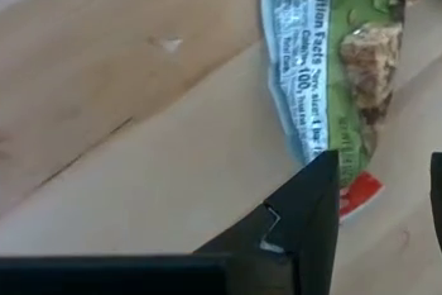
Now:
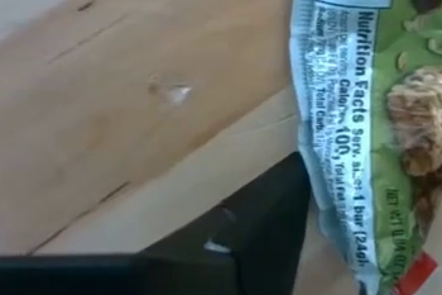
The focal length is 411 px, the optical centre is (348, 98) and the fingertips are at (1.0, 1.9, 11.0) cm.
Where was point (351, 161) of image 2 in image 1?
[311, 94]
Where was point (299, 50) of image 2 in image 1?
[270, 5]
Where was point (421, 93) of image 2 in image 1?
[367, 42]
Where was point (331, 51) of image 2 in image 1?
[295, 7]
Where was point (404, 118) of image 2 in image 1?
[354, 62]
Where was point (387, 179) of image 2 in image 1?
[339, 108]
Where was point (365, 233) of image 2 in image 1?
[321, 148]
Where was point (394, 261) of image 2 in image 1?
[343, 170]
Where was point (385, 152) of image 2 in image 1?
[338, 88]
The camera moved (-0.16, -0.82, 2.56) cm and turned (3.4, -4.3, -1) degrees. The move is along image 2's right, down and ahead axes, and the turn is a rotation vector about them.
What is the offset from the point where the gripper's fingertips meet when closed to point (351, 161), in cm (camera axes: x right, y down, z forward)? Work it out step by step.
Same point in image 1: (311, 94)
Lens distortion: small
Without the rotation = (311, 94) rotated by (-3.4, 4.3, 1) degrees = (342, 118)
Disparity in y = 118 − 161 = -43 px
Pixels from centre = 118 − 98 = 20 px
Depth = (focal length × move down − pixels from centre × move ahead) / disparity = (411 × (-0.82) − 20 × 2.56) / (-43) = (-337.02 − 51.2) / (-43) = -388.22 / (-43) = 9.0 cm
Right of the camera = (x − centre x) × depth / focal length = (351 − 348) × 9.0 / 411 = 0.1 cm
Down from the camera = (y − centre y) × depth / focal length = (161 − 98) × 9.0 / 411 = 1.4 cm
From the fingertips = (right, down, depth) − fingertips = (0.1, 1.4, 9.0) − (1.0, 1.9, 11.0) = (-0.9, -0.5, -2.0) cm
Is that point where the fingertips would close? maybe
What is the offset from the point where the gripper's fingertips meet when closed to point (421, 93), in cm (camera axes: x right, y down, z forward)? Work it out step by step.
Same point in image 1: (367, 42)
Lens distortion: small
Without the rotation = (367, 42) rotated by (-3.4, 4.3, 1) degrees = (399, 67)
Disparity in y = 67 − 93 = -26 px
Pixels from centre = 67 − 98 = -31 px
Depth = (focal length × move down − pixels from centre × move ahead) / disparity = (411 × (-0.82) − (-31) × 2.56) / (-26) = (-337.02 − (-79.36)) / (-26) = -257.66 / (-26) = 9.9 cm
Right of the camera = (x − centre x) × depth / focal length = (421 − 348) × 9.9 / 411 = 1.8 cm
Down from the camera = (y − centre y) × depth / focal length = (93 − 98) × 9.9 / 411 = -0.1 cm
From the fingertips = (right, down, depth) − fingertips = (1.8, -0.1, 9.9) − (1.0, 1.9, 11.0) = (0.8, -2.0, -1.1) cm
Is that point where the fingertips would close? no
